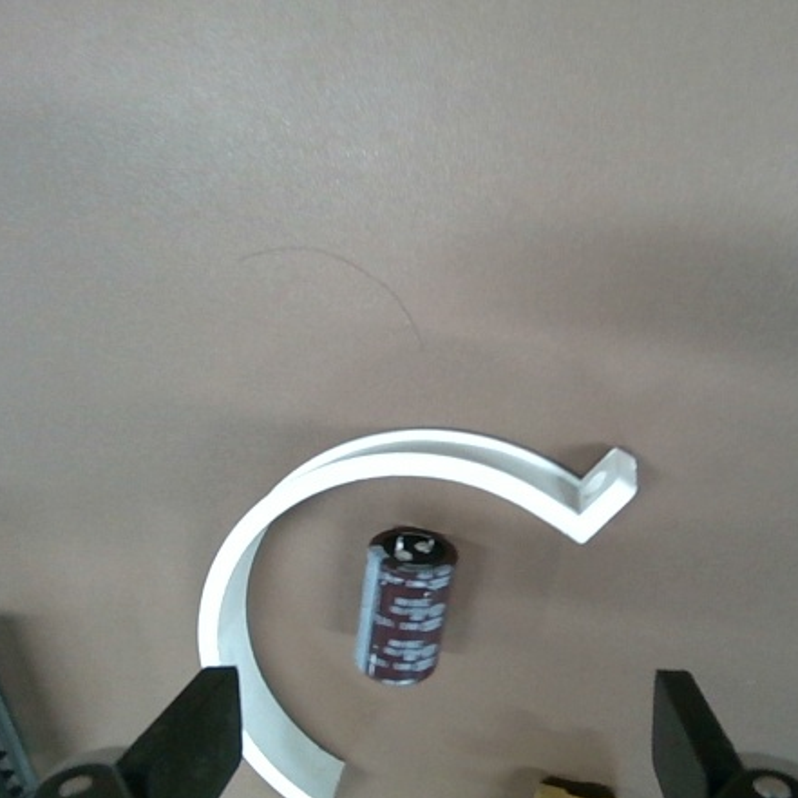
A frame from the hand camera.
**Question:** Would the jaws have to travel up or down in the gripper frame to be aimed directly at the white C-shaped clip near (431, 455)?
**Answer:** up

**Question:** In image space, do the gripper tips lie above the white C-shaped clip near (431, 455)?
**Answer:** no

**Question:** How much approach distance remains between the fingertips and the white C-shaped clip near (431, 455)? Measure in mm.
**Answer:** 56 millimetres

